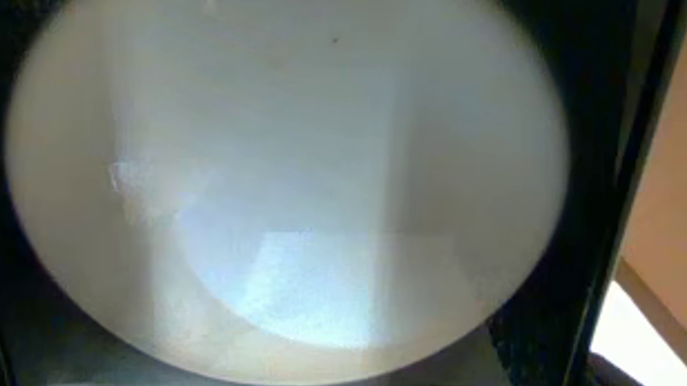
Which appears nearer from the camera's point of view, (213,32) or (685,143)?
(213,32)

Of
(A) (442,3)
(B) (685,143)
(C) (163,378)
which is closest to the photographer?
(A) (442,3)

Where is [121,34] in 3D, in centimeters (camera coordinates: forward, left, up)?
(6.7, 2.1, 1.5)

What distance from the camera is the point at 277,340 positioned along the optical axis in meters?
0.09

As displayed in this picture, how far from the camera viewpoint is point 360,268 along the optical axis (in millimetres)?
81

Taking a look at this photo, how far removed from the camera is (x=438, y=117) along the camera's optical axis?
0.07m

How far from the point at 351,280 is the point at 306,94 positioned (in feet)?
0.07

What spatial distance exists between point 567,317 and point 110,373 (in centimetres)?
5.5

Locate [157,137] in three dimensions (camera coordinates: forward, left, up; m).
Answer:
(0.072, 0.019, 0.006)

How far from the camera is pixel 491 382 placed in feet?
0.30

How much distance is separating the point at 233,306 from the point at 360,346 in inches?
0.62

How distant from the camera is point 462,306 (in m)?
0.09

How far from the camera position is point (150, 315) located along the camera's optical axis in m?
0.08

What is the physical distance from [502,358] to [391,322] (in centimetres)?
1.5

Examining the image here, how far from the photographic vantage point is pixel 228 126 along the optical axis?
0.07 meters

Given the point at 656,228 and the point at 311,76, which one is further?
the point at 656,228

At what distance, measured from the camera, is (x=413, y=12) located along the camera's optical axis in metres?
0.07

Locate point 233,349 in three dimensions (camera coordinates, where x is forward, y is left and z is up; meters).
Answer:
(0.087, 0.013, -0.018)

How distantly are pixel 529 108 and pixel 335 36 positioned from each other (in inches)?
0.81

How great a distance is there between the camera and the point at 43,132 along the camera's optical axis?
0.07 metres

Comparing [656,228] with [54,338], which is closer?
[54,338]

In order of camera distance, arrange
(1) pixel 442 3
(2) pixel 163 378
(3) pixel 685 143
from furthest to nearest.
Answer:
(3) pixel 685 143 → (2) pixel 163 378 → (1) pixel 442 3
